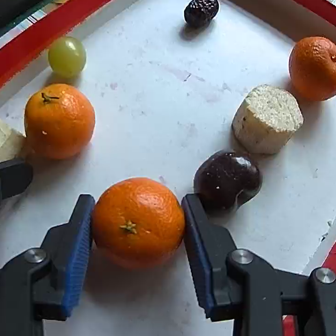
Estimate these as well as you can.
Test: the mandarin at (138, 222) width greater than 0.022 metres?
yes
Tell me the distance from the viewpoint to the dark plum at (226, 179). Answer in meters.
0.110
